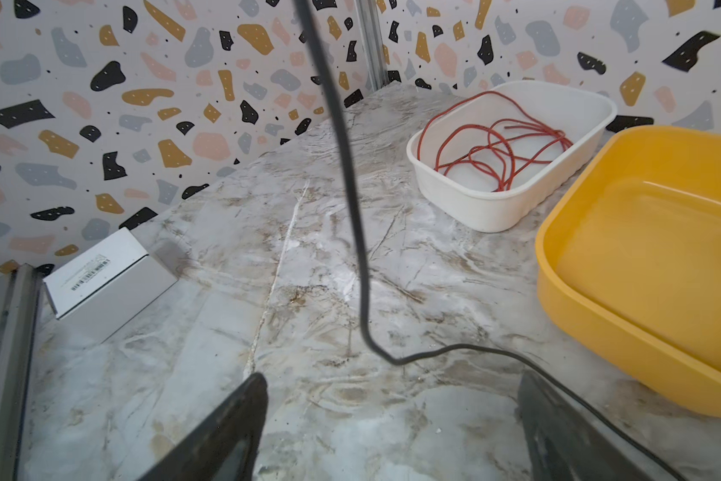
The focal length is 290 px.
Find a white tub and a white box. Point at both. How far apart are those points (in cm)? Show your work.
White tub: at (577, 112), depth ≈ 38.7 cm
White box: at (102, 287), depth ≈ 30.5 cm
Gap across the image ≈ 59.0 cm
Depth gap = 38.7 - 30.5 = 8.2 cm
Total distance = √(gap across the image² + depth gap²) = √(59.0² + 8.2²) = 59.6 cm
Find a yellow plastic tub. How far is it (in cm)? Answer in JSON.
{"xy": [674, 238], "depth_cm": 27.8}
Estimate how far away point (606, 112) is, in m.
0.34
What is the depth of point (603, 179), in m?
0.31
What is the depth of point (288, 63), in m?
0.59
